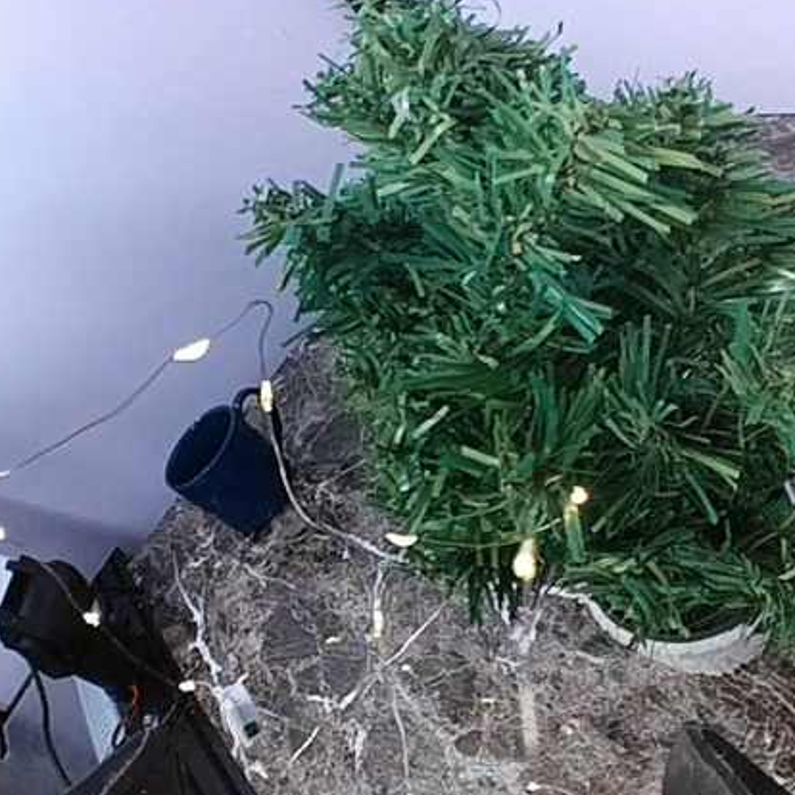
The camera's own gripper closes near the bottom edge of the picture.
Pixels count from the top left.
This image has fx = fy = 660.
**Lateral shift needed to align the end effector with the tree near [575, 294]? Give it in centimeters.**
right 3.1 cm

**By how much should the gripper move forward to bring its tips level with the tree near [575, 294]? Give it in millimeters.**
approx. 68 mm

